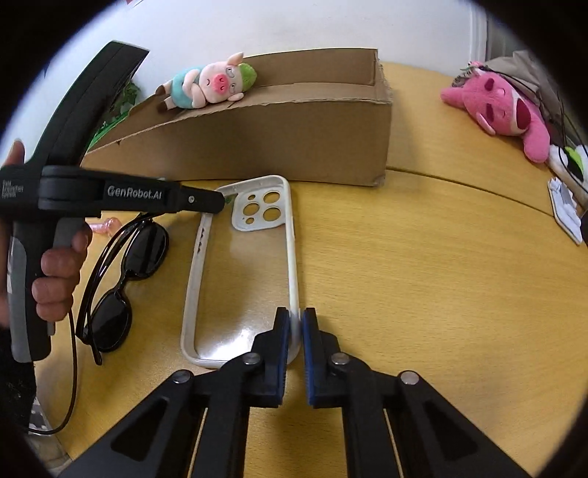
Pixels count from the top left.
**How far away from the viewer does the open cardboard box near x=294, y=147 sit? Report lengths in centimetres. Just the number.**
16.4

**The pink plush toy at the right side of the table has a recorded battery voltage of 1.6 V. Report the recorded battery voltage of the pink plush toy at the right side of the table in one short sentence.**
The pink plush toy's recorded battery voltage is 1.6 V.

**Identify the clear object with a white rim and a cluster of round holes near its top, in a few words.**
A clear phone case

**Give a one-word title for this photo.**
Tabletop

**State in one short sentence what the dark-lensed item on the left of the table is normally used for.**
It is worn to shield the eyes from bright sunlight.

